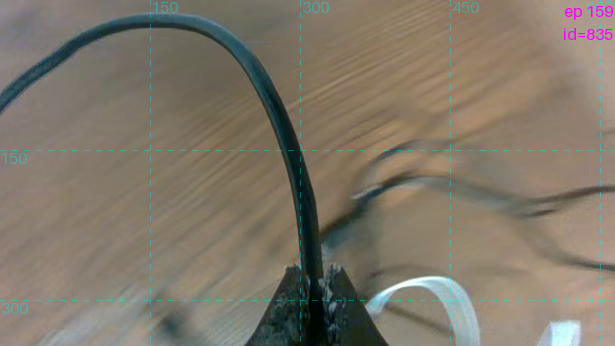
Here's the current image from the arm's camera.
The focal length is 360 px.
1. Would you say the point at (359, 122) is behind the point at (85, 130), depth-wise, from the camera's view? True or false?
True
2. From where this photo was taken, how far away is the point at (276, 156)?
12.0 inches
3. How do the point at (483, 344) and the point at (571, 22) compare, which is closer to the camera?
The point at (483, 344)
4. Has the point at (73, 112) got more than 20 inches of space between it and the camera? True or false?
False
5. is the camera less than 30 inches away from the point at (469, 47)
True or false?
True
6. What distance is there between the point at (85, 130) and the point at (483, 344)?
14.6 inches
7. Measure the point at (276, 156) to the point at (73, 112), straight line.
6.3 inches
